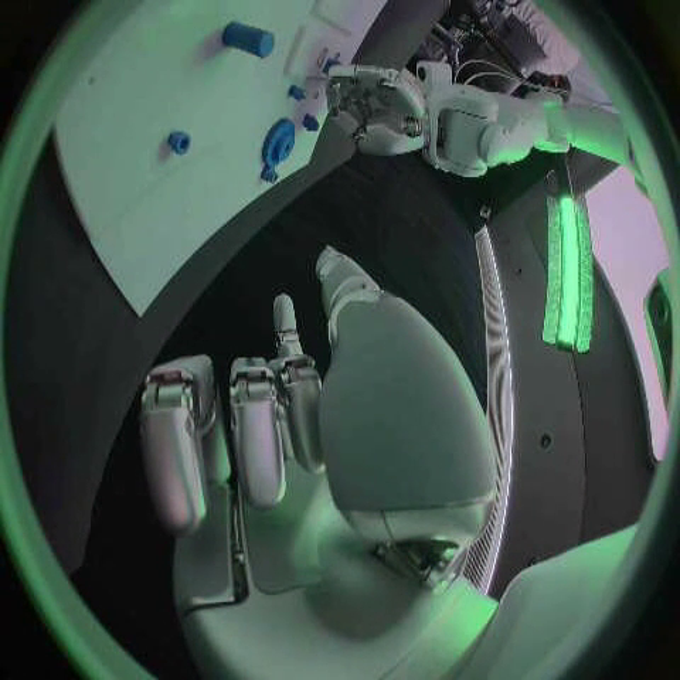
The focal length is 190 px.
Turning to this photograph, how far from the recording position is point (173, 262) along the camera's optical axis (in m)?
0.172

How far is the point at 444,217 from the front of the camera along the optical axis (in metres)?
1.609

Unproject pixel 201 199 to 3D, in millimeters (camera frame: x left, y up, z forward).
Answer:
(146, 124, 160)

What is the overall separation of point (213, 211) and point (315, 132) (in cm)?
23.7

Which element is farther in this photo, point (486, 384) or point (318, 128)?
point (486, 384)

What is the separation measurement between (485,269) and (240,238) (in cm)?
228.7

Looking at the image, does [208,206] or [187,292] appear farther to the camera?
[187,292]

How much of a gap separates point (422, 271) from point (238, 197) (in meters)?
1.140

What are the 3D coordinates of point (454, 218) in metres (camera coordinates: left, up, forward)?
(-1.368, 1.101, 1.772)

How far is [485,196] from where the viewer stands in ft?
6.156

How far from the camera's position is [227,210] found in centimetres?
21.9

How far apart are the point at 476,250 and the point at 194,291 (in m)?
2.646

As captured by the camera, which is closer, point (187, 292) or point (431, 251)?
point (187, 292)

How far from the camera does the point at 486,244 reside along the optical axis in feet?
5.887

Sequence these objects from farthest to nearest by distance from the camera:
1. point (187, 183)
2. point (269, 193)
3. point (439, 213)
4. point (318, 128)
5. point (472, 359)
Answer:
point (439, 213), point (472, 359), point (269, 193), point (318, 128), point (187, 183)

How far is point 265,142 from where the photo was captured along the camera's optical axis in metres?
0.190

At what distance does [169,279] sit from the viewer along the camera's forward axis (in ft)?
0.600

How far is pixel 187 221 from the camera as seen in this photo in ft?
0.523

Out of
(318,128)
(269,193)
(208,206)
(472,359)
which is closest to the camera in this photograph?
(208,206)

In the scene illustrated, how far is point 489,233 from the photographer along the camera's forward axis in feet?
6.028

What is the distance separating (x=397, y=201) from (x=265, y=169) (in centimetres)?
132.0

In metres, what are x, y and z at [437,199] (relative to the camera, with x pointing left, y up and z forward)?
(-1.121, 1.226, 1.701)

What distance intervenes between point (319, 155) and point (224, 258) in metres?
0.301
